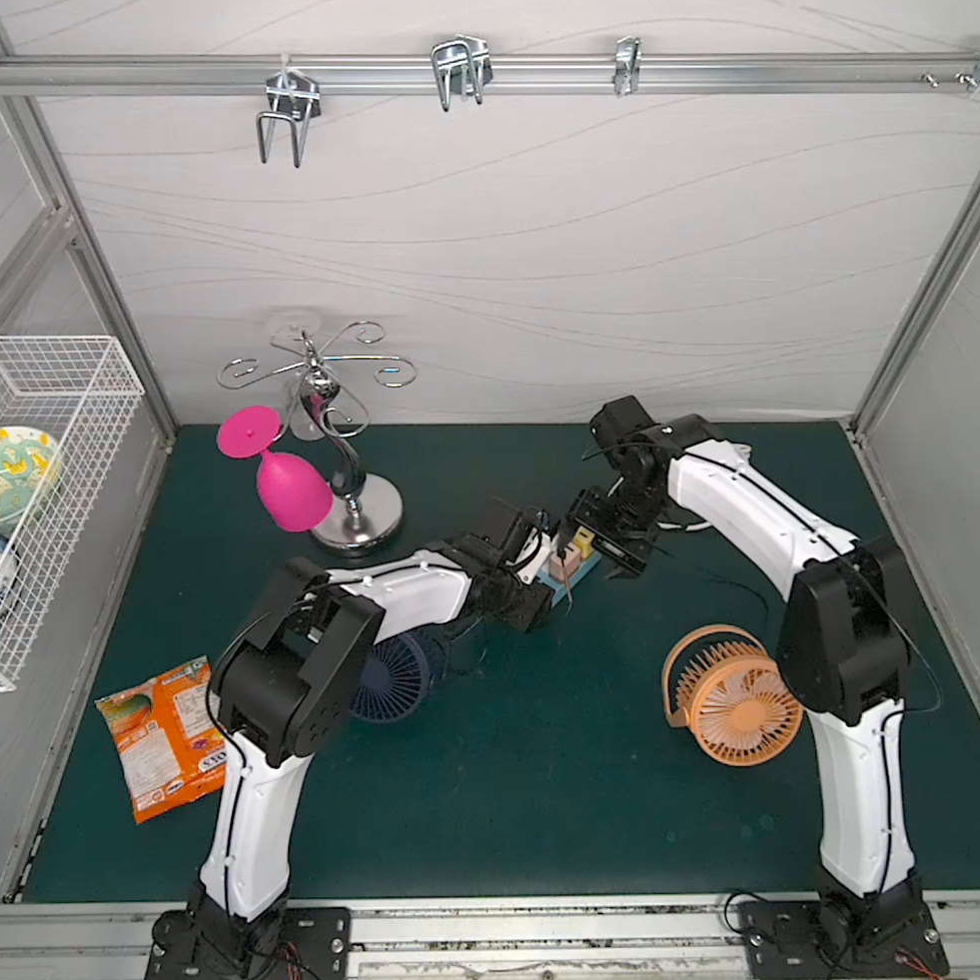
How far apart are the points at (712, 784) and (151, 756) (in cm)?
65.5
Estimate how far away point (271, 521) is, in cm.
96.1
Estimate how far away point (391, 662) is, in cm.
85.0
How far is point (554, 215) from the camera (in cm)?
99.7
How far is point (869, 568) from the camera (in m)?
0.592
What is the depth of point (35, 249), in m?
0.880
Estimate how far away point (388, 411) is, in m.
1.229
